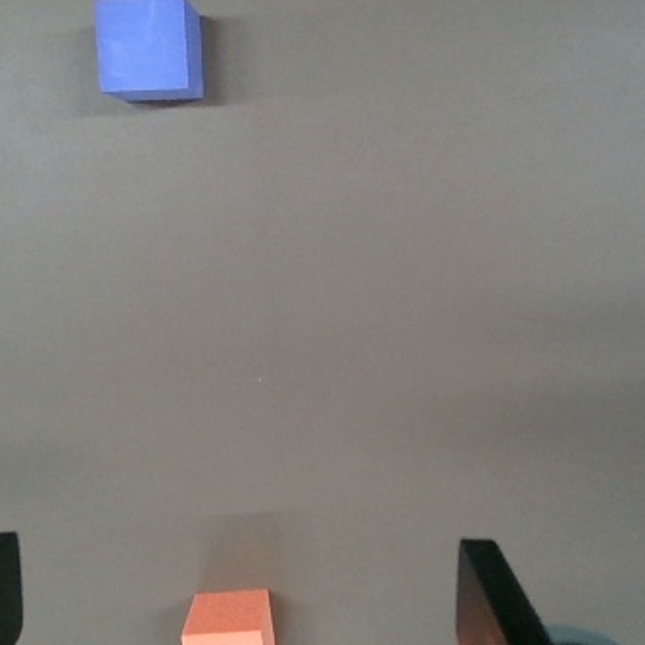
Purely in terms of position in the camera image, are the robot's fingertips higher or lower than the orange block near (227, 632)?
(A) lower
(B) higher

B

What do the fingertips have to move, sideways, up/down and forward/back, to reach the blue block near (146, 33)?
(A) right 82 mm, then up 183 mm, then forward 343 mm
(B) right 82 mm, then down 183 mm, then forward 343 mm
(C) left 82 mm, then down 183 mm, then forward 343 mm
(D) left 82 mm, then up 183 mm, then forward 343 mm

D

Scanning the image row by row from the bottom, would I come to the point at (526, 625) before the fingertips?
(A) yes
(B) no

A

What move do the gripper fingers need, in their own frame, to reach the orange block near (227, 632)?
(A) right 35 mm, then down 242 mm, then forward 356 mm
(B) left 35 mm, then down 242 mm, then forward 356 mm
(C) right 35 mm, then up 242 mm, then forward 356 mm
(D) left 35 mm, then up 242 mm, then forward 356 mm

B

